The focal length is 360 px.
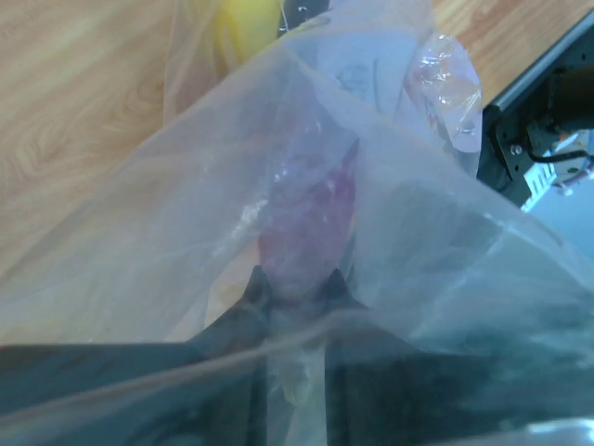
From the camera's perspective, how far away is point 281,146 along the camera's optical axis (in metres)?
0.255

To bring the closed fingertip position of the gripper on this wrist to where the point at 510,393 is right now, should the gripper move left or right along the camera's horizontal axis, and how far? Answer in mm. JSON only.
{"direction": "right", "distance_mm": 19}

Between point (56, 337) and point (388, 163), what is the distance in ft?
0.846

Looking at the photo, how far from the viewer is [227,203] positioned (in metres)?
0.250

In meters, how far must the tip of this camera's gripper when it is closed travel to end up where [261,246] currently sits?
0.104

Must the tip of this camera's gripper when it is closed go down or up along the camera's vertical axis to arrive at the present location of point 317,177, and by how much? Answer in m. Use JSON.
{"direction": "up", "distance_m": 0.054}

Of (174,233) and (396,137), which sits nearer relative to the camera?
(174,233)

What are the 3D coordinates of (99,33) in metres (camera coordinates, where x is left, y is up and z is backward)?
(0.116, 0.109, -0.204)

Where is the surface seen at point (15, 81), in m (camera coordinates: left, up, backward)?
(0.155, 0.077, -0.192)

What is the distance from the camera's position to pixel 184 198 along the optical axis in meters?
0.241

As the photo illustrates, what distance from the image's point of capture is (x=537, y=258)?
318mm

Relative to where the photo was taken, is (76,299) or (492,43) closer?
(76,299)

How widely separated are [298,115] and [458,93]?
0.451 feet

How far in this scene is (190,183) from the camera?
0.241 metres

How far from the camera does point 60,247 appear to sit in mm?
217

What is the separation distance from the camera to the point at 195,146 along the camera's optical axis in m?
0.239

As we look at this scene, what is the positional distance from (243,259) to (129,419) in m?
0.224

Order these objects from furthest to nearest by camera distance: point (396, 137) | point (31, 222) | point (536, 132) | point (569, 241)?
point (569, 241), point (536, 132), point (396, 137), point (31, 222)

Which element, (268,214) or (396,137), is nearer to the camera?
(268,214)

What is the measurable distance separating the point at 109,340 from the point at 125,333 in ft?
0.035

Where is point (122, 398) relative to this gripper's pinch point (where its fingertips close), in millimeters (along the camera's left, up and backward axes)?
(14, 6, 119)

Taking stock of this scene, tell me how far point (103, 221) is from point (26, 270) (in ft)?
0.166

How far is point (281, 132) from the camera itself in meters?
0.254

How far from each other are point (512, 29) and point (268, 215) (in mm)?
303

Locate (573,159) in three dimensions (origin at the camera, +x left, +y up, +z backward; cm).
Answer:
(-29.5, 7.2, -39.1)

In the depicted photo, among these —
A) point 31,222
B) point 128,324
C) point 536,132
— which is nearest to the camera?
point 31,222

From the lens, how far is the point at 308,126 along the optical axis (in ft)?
0.846
